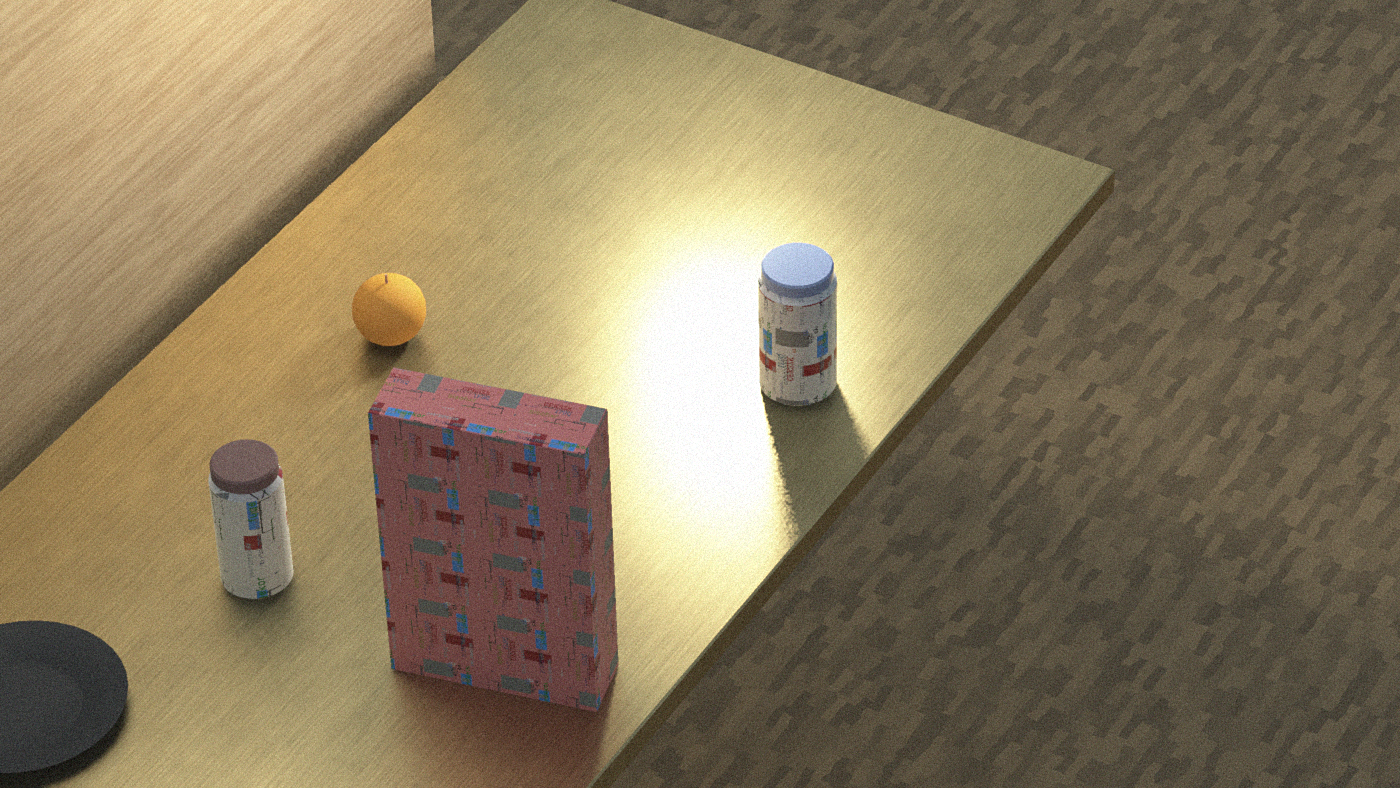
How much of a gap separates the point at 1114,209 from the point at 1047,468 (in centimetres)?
53.0

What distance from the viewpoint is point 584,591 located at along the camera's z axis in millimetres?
3523

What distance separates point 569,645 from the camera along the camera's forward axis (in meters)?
3.57

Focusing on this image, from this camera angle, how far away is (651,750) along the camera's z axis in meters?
4.82

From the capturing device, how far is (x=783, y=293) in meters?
3.83

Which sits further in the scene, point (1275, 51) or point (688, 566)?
point (1275, 51)

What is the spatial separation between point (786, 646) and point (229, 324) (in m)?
1.13

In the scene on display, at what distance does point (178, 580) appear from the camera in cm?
375.0

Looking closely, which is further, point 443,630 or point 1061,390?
point 1061,390

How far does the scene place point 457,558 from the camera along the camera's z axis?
3.54m

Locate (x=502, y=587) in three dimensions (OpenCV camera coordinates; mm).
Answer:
(-167, 164, 3550)

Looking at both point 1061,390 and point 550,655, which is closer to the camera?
point 550,655

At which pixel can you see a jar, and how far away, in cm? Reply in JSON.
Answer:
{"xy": [250, 519], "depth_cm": 366.1}

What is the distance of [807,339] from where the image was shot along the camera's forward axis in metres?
3.86

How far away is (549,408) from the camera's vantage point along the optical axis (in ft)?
11.37

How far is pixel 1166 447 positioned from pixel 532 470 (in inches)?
74.36

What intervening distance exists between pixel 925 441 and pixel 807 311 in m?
1.40

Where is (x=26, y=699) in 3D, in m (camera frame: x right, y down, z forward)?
(-0.583, 0.264, 3.633)
